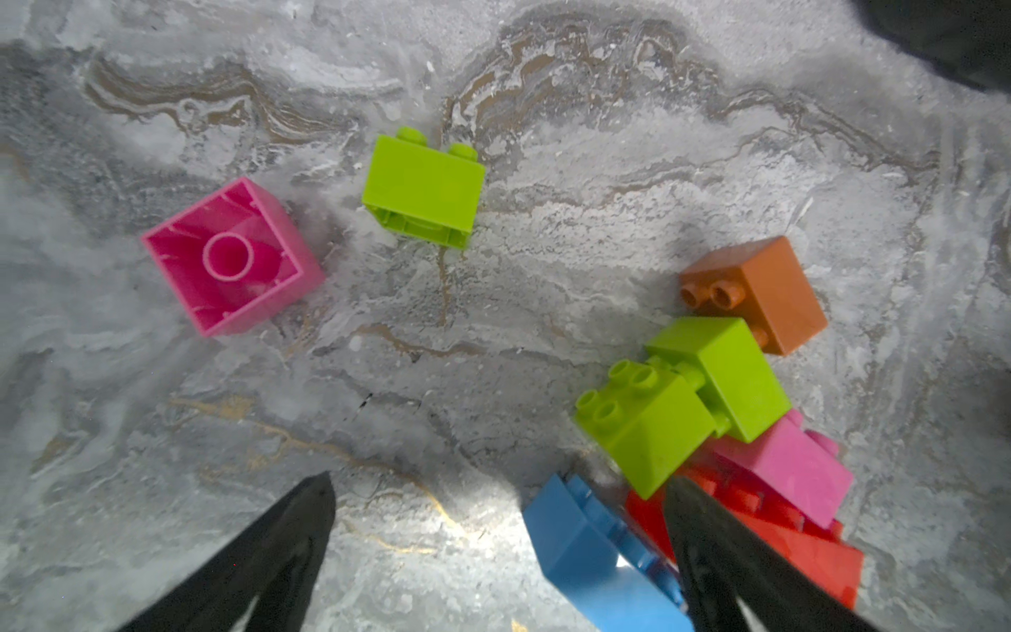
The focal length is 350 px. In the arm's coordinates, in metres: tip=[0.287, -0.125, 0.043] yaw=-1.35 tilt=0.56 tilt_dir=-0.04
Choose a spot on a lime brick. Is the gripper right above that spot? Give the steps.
Lime brick: at (742, 393)
Spot straight below the gripper: (483, 451)
Gap right in the image ≈ 0.078 m
Gap up in the image ≈ 0.023 m
Image right, in the arm's axes = (cos(yaw), sin(yaw)) = (cos(-1.35), sin(-1.35)) = (0.219, -0.976)
Image up, in the arm's axes = (-sin(yaw), cos(yaw)) = (0.976, 0.219)
Move = gap right * image right + gap up * image up = 0.078 * (0.219, -0.976) + 0.023 * (0.976, 0.219) = (0.040, -0.071) m
Goal = tip + move = (0.287, -0.125) + (0.040, -0.071) = (0.327, -0.196) m
Length of the move = sqrt(0.040^2 + (-0.071)^2) = 0.081 m
Lined up (within 0.02 m)? 0.081 >= 0.02, so no
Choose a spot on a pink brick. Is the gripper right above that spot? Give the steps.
Pink brick: at (791, 457)
Spot straight below the gripper: (483, 451)
Gap right in the image ≈ 0.094 m
Gap up in the image ≈ 0.004 m
Image right, in the arm's axes = (cos(yaw), sin(yaw)) = (cos(-1.35), sin(-1.35)) = (0.219, -0.976)
Image up, in the arm's axes = (-sin(yaw), cos(yaw)) = (0.976, 0.219)
Move = gap right * image right + gap up * image up = 0.094 * (0.219, -0.976) + 0.004 * (0.976, 0.219) = (0.024, -0.091) m
Goal = tip + move = (0.287, -0.125) + (0.024, -0.091) = (0.311, -0.216) m
Length of the move = sqrt(0.024^2 + (-0.091)^2) = 0.094 m
Lined up (within 0.02 m)? 0.094 >= 0.02, so no
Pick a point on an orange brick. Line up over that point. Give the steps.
Orange brick: at (745, 282)
Spot straight below the gripper: (483, 451)
Gap right in the image ≈ 0.080 m
Gap up in the image ≈ 0.056 m
Image right, in the arm's axes = (cos(yaw), sin(yaw)) = (cos(-1.35), sin(-1.35)) = (0.219, -0.976)
Image up, in the arm's axes = (-sin(yaw), cos(yaw)) = (0.976, 0.219)
Move = gap right * image right + gap up * image up = 0.080 * (0.219, -0.976) + 0.056 * (0.976, 0.219) = (0.072, -0.066) m
Goal = tip + move = (0.287, -0.125) + (0.072, -0.066) = (0.359, -0.191) m
Length of the move = sqrt(0.072^2 + (-0.066)^2) = 0.098 m
Lined up before the move (within 0.02 m)? 0.098 >= 0.02, so no
